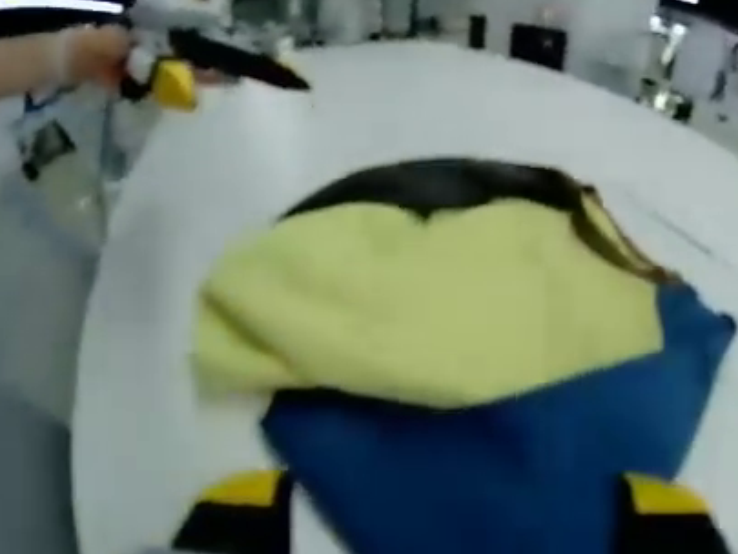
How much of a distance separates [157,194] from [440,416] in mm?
425

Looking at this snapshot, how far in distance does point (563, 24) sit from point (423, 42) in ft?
4.283

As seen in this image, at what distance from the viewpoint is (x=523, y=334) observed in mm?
211

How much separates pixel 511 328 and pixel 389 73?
85.6 centimetres

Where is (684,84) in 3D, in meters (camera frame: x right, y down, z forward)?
(1.777, -1.215, 1.477)

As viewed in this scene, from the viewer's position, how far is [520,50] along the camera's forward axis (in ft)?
7.207

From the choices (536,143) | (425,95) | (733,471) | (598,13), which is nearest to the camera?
(733,471)

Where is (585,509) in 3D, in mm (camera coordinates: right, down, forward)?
(89, 101, 123)

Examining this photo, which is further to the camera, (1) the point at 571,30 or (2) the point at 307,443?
(1) the point at 571,30

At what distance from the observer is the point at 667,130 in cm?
63.6

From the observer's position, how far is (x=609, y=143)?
0.510 meters

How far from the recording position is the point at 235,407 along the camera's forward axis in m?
0.197

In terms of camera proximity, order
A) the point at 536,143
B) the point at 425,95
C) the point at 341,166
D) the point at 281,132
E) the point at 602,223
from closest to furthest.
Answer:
the point at 602,223
the point at 341,166
the point at 536,143
the point at 281,132
the point at 425,95

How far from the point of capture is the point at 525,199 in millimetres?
338

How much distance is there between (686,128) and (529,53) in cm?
188.6

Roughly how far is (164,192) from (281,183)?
162 millimetres

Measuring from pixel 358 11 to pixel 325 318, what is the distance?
6274mm

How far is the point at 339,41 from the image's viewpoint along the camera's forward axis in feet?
16.983

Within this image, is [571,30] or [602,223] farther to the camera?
[571,30]

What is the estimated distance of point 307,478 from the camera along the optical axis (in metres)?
0.158

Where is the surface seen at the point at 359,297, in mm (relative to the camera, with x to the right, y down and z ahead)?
(-5, 11, 205)

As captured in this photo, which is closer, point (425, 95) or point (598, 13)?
point (425, 95)

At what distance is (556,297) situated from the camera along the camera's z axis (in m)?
0.236
